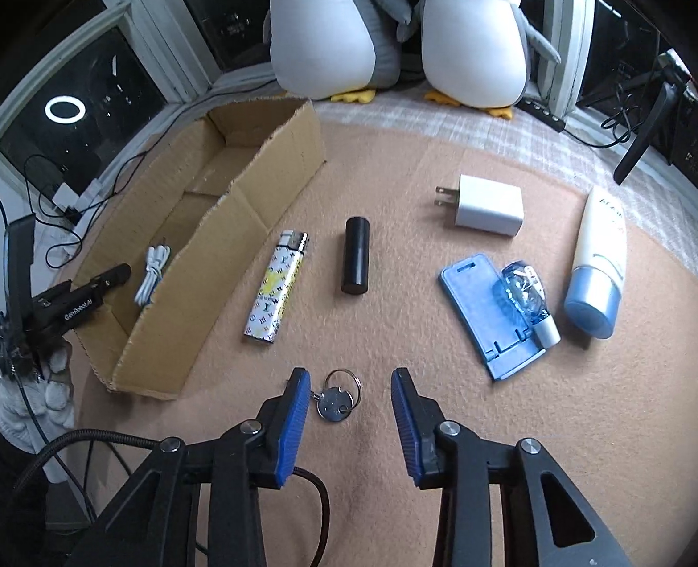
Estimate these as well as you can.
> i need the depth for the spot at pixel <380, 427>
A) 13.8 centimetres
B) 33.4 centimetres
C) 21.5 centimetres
A
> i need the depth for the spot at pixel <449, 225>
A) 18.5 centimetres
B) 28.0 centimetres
A
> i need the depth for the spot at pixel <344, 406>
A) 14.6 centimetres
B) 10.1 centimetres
A
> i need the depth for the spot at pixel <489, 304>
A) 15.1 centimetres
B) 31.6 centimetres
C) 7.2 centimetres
A
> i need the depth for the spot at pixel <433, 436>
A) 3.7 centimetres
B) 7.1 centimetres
B
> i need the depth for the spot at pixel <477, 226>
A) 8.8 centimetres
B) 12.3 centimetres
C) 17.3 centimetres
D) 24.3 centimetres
C
